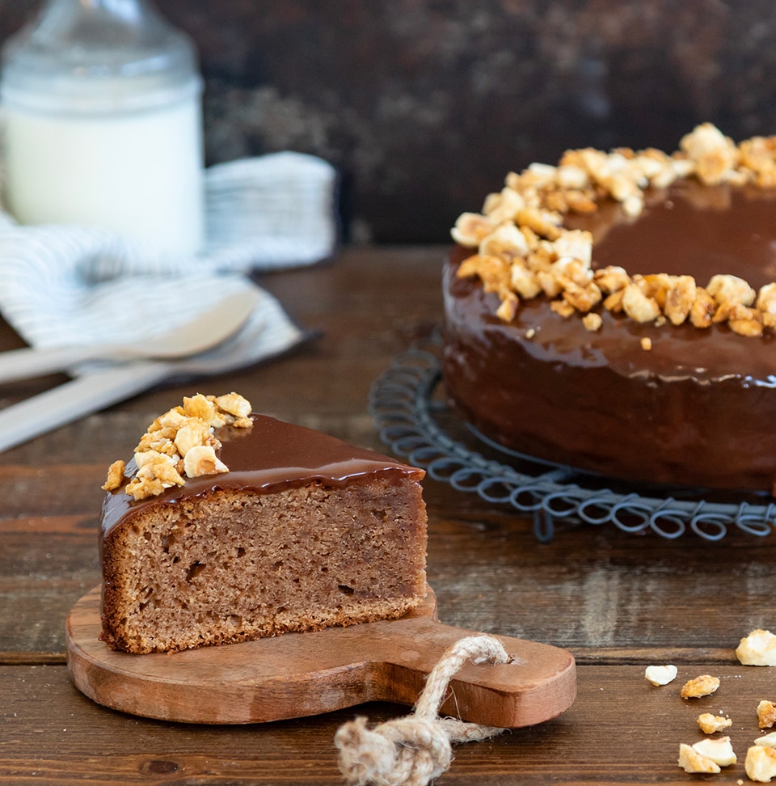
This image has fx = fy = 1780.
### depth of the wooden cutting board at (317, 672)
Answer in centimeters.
Somewhere near 56.5 centimetres.

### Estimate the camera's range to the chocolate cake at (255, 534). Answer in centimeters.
About 58.5 centimetres from the camera.

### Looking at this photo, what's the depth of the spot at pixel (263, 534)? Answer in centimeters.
58.5 centimetres from the camera.

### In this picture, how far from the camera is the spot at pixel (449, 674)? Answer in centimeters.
54.8 centimetres, roughly.

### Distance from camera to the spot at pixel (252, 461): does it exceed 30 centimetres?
Yes.

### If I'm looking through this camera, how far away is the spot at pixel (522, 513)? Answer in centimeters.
The spot at pixel (522, 513) sits about 70.0 centimetres away.

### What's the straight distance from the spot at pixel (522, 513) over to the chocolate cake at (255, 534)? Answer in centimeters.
Somewhere around 15.0 centimetres.

